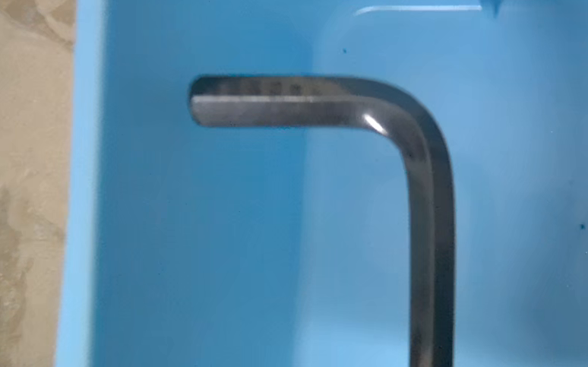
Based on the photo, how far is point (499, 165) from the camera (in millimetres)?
128

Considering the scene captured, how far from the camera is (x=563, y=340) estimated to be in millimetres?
117

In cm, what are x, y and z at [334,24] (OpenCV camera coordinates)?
(1.3, -4.0, 14.5)

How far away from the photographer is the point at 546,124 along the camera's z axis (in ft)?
0.404

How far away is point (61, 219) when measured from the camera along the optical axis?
19.8 cm

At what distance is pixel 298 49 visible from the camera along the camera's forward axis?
5.42 inches

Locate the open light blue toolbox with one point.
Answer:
(195, 339)

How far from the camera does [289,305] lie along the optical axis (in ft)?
0.463

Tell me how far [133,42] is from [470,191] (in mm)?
84

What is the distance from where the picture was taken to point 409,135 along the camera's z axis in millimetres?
84

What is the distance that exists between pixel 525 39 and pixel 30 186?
0.554 feet

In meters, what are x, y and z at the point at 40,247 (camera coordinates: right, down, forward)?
(-0.082, 0.022, 0.201)

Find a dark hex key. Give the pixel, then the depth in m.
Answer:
(432, 259), 0.082 m

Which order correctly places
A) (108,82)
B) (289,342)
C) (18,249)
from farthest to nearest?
(18,249) → (289,342) → (108,82)

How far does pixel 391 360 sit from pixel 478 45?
0.083 metres

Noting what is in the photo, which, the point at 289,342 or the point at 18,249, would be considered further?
the point at 18,249

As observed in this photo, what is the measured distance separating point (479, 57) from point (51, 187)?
0.486 feet

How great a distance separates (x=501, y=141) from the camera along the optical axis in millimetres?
128
